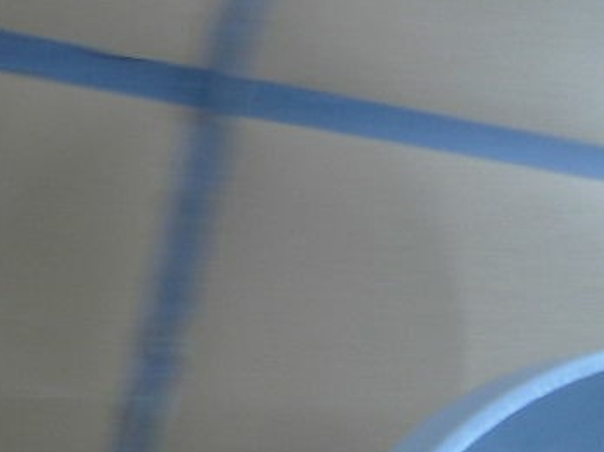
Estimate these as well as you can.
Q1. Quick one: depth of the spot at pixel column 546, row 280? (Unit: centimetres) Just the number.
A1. 24.5

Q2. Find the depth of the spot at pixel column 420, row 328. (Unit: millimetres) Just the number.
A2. 231

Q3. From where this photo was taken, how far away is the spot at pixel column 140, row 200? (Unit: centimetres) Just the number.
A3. 20.0

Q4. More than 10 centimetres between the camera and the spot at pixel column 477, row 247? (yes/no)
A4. yes

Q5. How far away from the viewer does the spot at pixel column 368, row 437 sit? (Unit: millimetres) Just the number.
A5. 229

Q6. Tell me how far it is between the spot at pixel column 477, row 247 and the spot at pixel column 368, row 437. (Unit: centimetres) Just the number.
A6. 6.3

